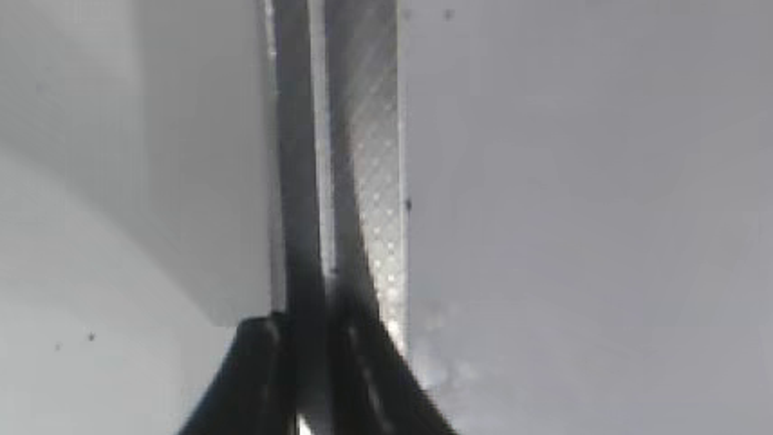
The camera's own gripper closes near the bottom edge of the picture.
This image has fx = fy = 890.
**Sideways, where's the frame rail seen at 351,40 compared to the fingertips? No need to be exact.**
Right: 4 mm.

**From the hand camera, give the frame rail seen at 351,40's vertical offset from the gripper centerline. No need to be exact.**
Up: 50 mm.

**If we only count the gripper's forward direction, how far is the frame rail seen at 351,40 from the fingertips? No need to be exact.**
Approx. 9 mm.

